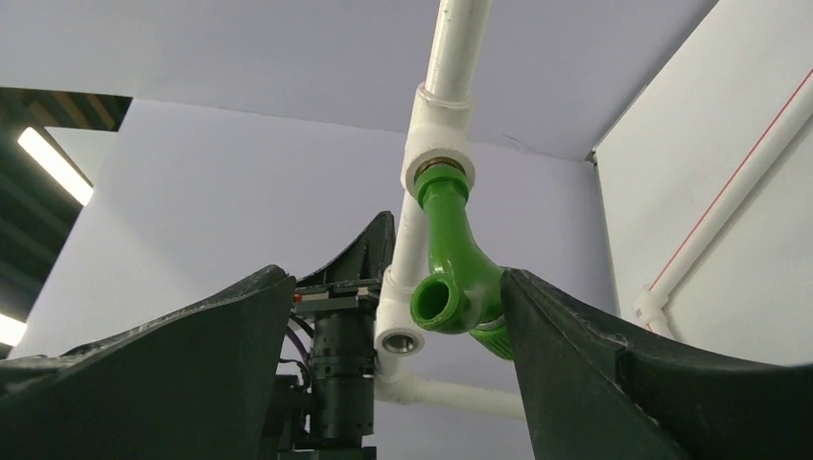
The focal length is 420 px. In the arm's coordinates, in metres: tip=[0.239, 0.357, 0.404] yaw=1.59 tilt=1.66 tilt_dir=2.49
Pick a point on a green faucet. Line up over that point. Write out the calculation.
Green faucet: pixel (455, 307)
Spot straight below the gripper: (442, 285)
Gap right in the picture ≈ -0.002 m
Gap up in the picture ≈ -0.013 m
Picture right, in the arm's axes = (cos(yaw), sin(yaw)) = (cos(1.59), sin(1.59)) = (-0.019, 1.000)
Picture up, in the arm's axes = (-sin(yaw), cos(yaw)) = (-1.000, -0.019)
Move = gap right × picture right + gap up × picture up = -0.002 × (-0.019, 1.000) + (-0.013) × (-1.000, -0.019) = (0.013, -0.002) m
Goal = tip + move = (0.239, 0.357) + (0.013, -0.002) = (0.252, 0.355) m
Length of the move = √(0.013² + (-0.002)²) = 0.013 m
Lined up before the move (within 0.02 m)? 0.013 < 0.02, so yes
